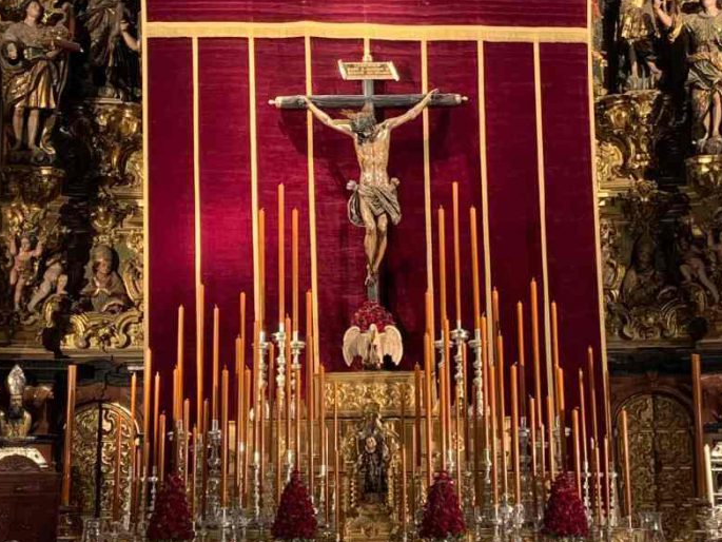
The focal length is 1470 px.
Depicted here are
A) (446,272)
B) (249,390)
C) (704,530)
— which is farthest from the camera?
(446,272)

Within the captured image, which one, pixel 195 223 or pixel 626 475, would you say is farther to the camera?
pixel 195 223

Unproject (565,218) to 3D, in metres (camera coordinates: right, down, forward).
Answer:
(1.95, -0.50, 14.00)

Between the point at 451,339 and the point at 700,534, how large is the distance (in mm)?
2743

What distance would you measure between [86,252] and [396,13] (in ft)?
12.8

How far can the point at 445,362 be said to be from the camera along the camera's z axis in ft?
35.2

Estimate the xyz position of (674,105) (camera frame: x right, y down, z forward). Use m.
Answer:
(3.19, -1.68, 15.00)

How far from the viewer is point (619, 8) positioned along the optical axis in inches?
592

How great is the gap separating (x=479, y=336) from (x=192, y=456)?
2.57 metres

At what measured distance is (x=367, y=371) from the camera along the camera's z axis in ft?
43.2

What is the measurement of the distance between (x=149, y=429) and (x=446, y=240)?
399 centimetres

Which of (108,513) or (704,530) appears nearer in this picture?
(704,530)

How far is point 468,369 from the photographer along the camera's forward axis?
13.7 meters

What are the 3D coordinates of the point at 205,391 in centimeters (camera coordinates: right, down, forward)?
(-144, 111, 1356)

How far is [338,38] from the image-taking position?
47.0ft

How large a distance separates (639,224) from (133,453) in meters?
6.09

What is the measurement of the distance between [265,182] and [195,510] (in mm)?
4095

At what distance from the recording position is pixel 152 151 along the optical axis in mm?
13964

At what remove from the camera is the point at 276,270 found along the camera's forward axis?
13.9 meters

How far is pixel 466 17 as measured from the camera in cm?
1438

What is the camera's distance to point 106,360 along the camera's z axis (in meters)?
14.4

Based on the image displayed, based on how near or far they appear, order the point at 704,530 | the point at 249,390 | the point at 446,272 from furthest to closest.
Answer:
the point at 446,272 > the point at 249,390 > the point at 704,530
